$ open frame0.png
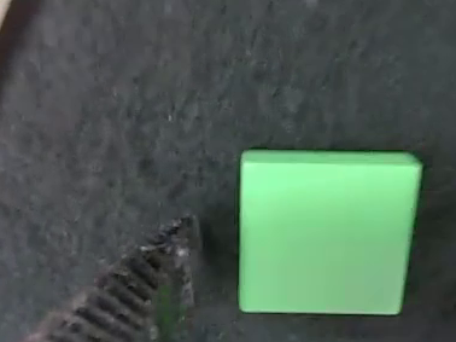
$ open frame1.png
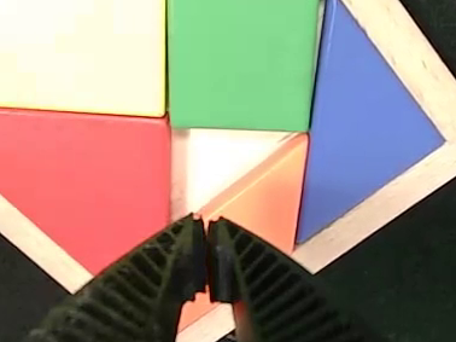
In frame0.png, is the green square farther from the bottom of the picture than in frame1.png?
no
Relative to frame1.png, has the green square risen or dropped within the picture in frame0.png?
dropped
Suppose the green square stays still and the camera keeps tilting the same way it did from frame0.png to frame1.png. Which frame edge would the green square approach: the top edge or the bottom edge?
the top edge
